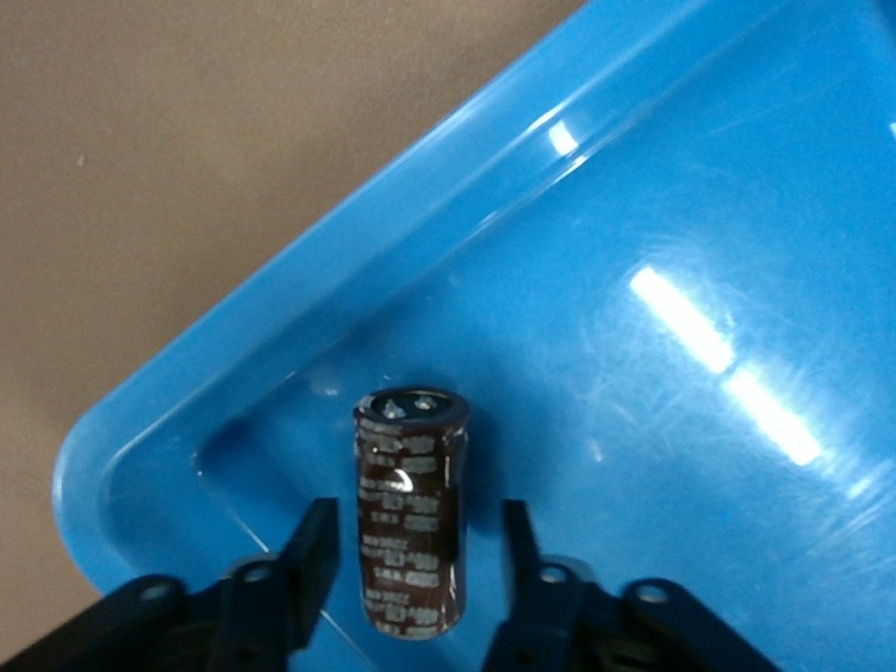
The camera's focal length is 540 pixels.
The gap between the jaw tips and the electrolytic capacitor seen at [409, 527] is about 0.036 metres.
